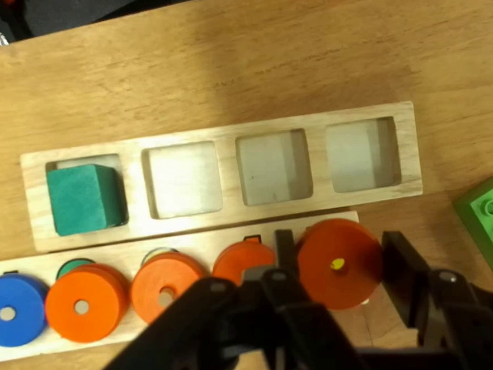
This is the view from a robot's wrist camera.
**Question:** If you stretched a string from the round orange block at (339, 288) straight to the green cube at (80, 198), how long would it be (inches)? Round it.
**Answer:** 5 inches

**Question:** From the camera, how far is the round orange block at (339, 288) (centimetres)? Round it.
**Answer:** 15 centimetres

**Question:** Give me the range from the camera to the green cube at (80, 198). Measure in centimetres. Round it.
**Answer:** 19 centimetres

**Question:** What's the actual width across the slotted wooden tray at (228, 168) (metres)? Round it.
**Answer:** 0.05 metres

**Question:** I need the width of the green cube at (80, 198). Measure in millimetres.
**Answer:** 35 millimetres

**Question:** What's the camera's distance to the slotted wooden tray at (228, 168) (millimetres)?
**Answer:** 223 millimetres

